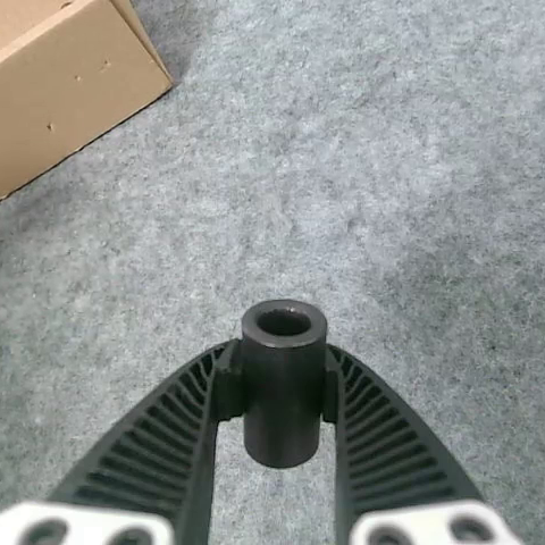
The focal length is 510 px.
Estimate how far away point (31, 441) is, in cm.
24.9
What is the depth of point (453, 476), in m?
0.086
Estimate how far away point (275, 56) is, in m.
0.281
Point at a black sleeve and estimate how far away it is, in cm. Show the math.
Position in the image: (279, 416)
Opposite edges: (275, 468), (283, 300)
Apparent span = √((283 - 275)² + (468 - 300)²) = 168 px
Physical span ≈ 4.2 cm
Depth = focal length · physical span / apparent span = 510 · 4.2 / 168 = 12.8 cm
